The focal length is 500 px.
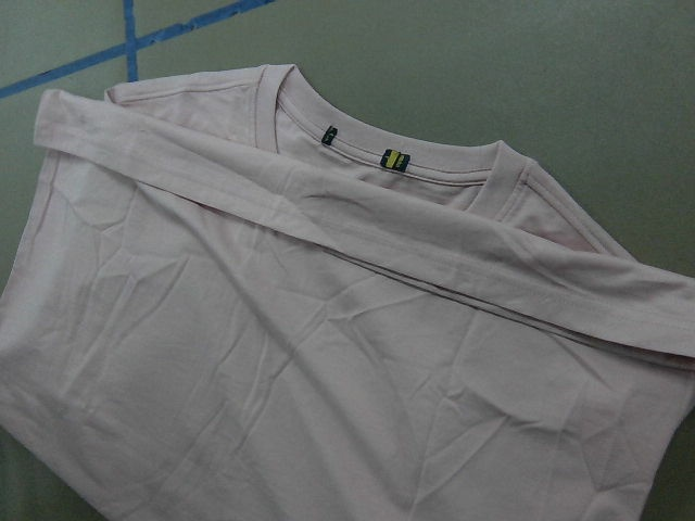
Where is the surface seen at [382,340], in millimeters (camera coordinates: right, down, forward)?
(21, 50, 311)

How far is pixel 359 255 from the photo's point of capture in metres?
0.32

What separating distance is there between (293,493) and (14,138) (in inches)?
15.01

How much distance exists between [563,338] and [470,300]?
0.05 meters

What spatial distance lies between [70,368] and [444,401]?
0.959 ft

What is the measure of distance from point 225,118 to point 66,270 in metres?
0.18

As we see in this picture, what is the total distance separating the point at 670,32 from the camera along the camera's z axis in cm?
26.8

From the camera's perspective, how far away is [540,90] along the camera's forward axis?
29.0 cm

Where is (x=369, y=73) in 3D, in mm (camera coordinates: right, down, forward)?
(14, -121, 327)

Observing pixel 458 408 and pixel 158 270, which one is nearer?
pixel 458 408

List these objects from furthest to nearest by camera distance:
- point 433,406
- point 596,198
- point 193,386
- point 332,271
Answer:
point 193,386
point 332,271
point 433,406
point 596,198

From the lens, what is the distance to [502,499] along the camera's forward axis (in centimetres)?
28.0

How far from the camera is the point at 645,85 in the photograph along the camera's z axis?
27.1 cm

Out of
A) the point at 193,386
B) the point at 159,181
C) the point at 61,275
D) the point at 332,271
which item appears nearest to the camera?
the point at 332,271

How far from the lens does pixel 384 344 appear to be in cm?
31.0

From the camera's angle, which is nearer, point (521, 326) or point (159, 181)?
point (521, 326)

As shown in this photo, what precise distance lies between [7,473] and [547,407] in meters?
0.43

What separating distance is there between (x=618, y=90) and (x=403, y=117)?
0.398ft

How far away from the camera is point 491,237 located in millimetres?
292

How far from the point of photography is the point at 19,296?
42.0 cm

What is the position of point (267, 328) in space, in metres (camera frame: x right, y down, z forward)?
(-0.055, 0.047, 0.339)

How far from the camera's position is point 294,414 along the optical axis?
0.33 m

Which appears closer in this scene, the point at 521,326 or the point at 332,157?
the point at 521,326
